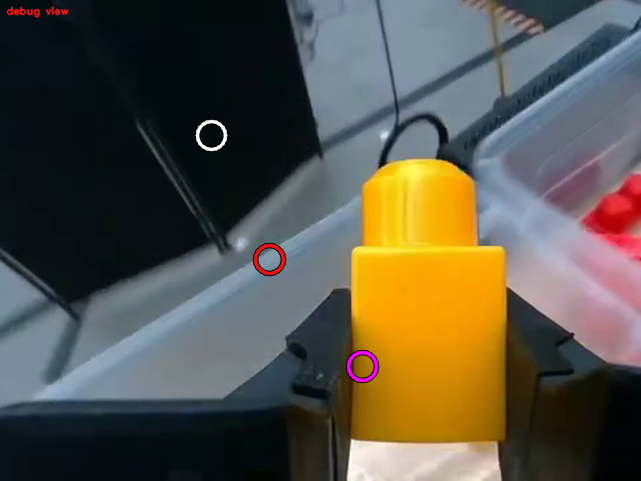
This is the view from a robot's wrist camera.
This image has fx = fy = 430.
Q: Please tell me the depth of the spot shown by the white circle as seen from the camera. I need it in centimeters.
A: Estimated at 127.1 cm.
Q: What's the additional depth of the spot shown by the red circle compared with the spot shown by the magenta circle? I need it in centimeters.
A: Close to 14.0 cm.
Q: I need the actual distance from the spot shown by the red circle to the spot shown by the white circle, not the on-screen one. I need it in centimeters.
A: The distance is about 112.7 cm.
